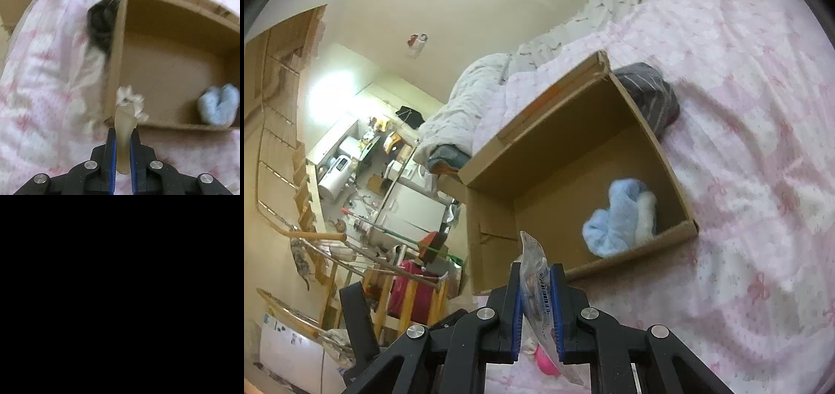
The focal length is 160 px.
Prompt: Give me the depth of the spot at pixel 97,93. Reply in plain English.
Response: Maybe 26.7cm.

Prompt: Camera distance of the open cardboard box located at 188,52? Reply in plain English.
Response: Maybe 32.0cm.

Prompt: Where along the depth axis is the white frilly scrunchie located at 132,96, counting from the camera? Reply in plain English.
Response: About 25.9cm.

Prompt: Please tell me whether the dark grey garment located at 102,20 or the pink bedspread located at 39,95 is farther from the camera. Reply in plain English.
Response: The dark grey garment, I'd say.

